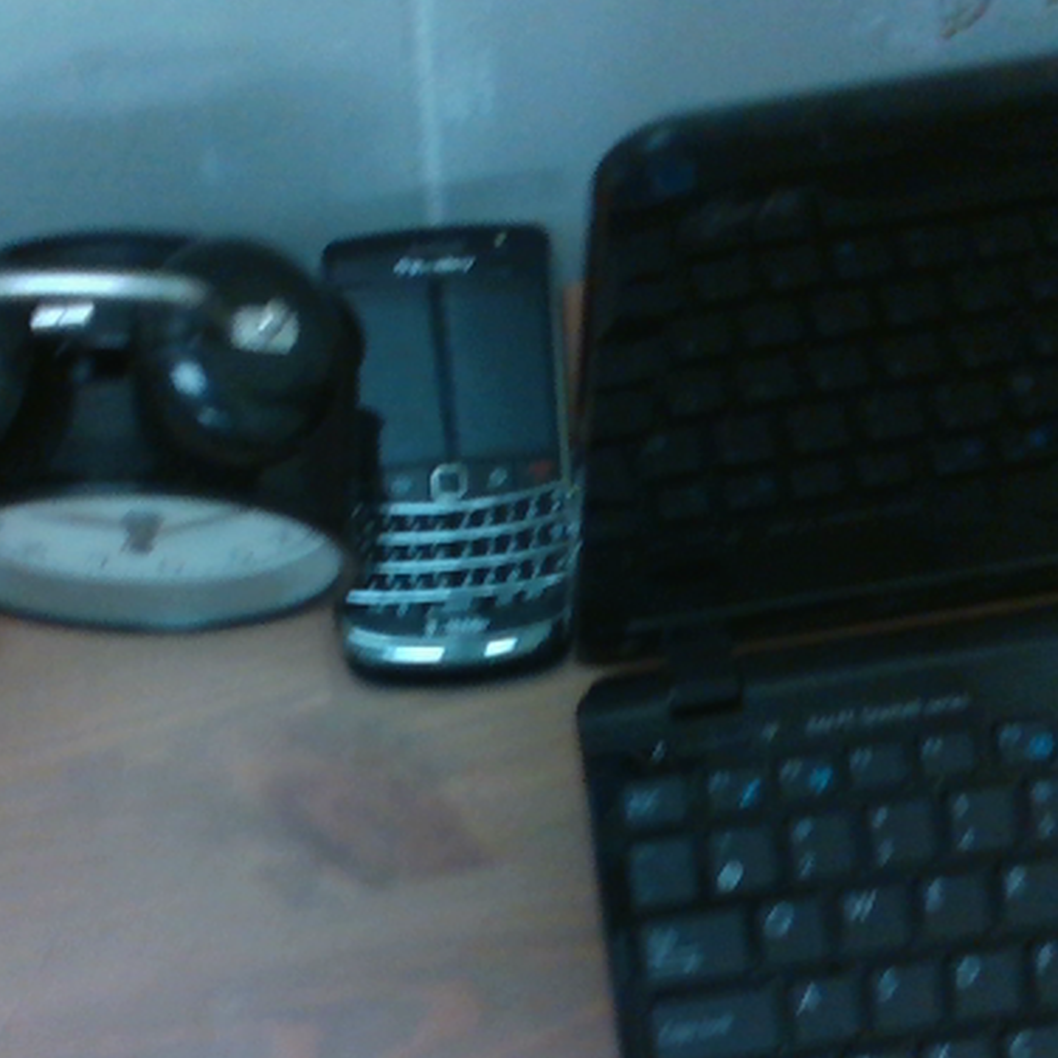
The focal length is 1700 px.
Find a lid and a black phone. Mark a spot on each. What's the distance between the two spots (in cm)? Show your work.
Lid: pixel (966, 339), depth ≈ 40.4 cm
Black phone: pixel (451, 443), depth ≈ 40.4 cm
Offset in the image plane ≈ 12.4 cm
Depth offset = 40.4 − 40.4 = 0.0 cm
Straight-line distance = √(offset in the image plane² + depth offset²) = √(12.4² + 0.0²) = 12.4 cm
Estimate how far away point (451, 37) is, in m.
0.387
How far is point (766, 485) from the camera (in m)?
0.401
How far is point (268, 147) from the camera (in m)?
0.404
